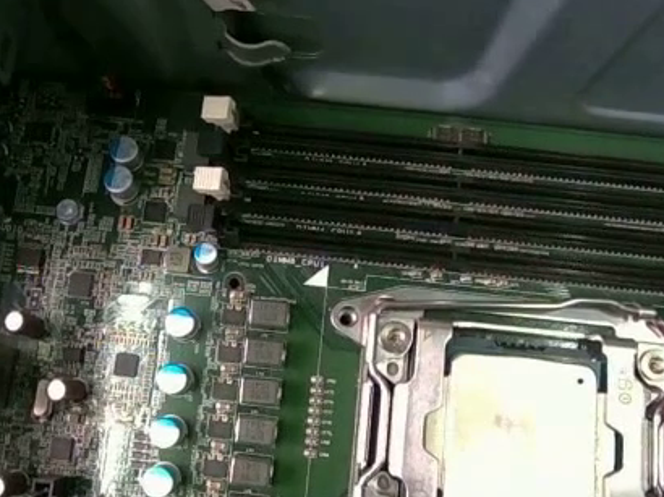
the cpu cover @ (399, 350) distance to camera:
6.7 inches
distance from camera to the point at (646, 454):
6.6 inches
real distance the cpu cover @ (399, 350) to the point at (31, 86):
5.2 inches
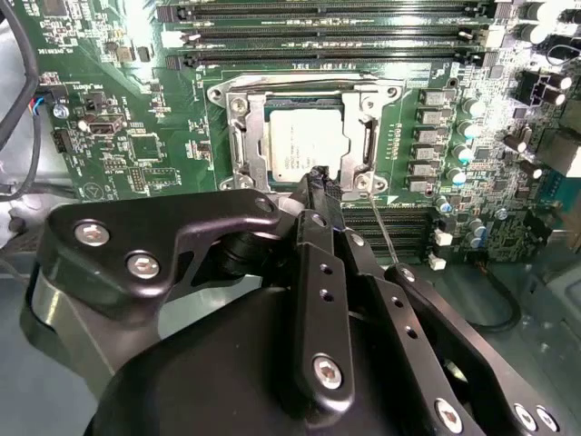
the thin silver lever rod @ (386, 238) distance to camera:
9.2 inches
distance from camera to the point at (202, 329):
2.7 inches
real distance the cpu cover @ (247, 146) to the thin silver lever rod @ (386, 238):
4.2 inches
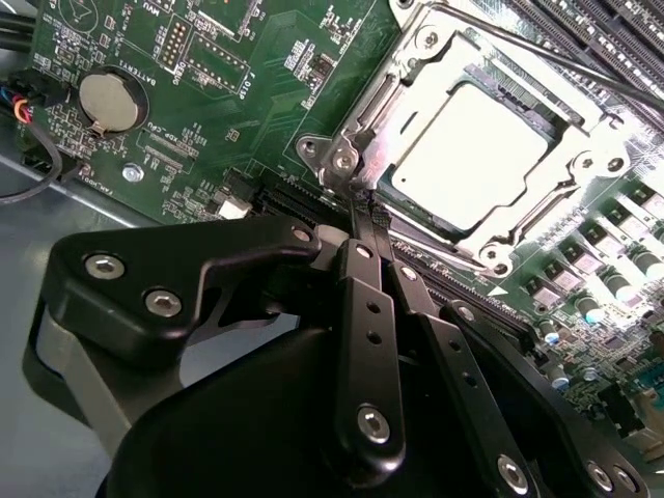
the cpu cover @ (420, 73) distance to camera:
5.0 inches
distance from camera to the point at (72, 39):
5.3 inches
real distance the coin battery @ (107, 101) to the lever hinge @ (339, 160):
3.2 inches
